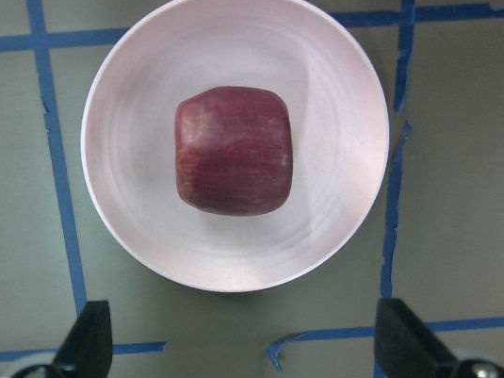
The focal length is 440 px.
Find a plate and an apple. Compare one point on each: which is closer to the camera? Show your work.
Plate: pixel (226, 36), depth: about 27.5 cm
Apple: pixel (233, 130), depth: about 22.7 cm
Depths: 22.7 < 27.5
Closer to the camera: apple
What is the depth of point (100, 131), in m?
0.28
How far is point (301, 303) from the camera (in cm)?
34.6
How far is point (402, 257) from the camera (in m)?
0.34
